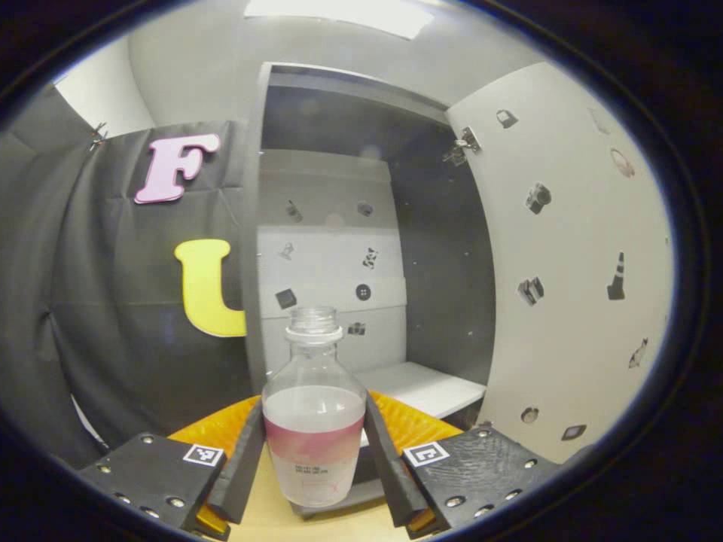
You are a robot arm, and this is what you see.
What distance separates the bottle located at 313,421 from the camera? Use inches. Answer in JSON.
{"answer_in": 3.7}
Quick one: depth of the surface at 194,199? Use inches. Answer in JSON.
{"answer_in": 22.8}
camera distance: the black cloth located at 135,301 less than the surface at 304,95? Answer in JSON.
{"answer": false}
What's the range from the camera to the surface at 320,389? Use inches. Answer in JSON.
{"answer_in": 4.2}
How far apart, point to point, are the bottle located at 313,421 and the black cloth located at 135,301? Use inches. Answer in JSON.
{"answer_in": 27.2}
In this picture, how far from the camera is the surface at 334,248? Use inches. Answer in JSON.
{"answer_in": 21.8}
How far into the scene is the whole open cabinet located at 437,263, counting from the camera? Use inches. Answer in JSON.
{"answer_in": 20.2}
